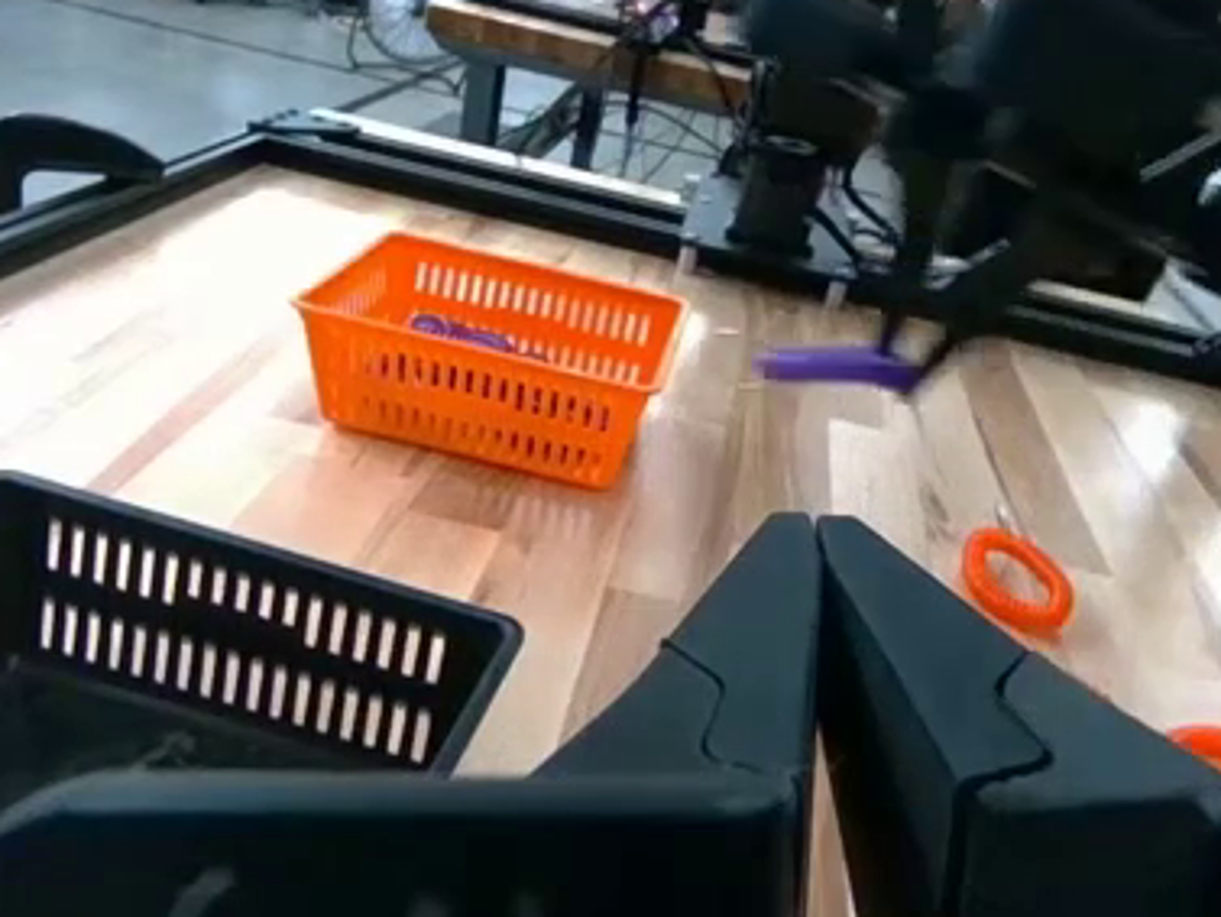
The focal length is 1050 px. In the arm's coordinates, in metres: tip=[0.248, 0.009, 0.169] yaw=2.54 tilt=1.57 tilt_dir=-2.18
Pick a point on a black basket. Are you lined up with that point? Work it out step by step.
Black basket: pixel (14, 646)
Going straight down, the gripper lands: below the image
Gap right in the image ≈ -0.182 m
Gap up in the image ≈ 0.153 m
Image right, in the arm's axes = (cos(yaw), sin(yaw)) = (cos(2.54), sin(2.54)) = (-0.824, 0.566)
Image up, in the arm's axes = (-sin(yaw), cos(yaw)) = (-0.566, -0.824)
Move = gap right × image right + gap up × image up = -0.182 × (-0.824, 0.566) + 0.153 × (-0.566, -0.824) = (0.063, -0.229) m
Goal = tip + move = (0.248, 0.009) + (0.063, -0.229) = (0.311, -0.220) m
Length of the move = √(0.063² + (-0.229)²) = 0.238 m
Lined up (within 0.02 m)? 0.238 ≥ 0.02, so no
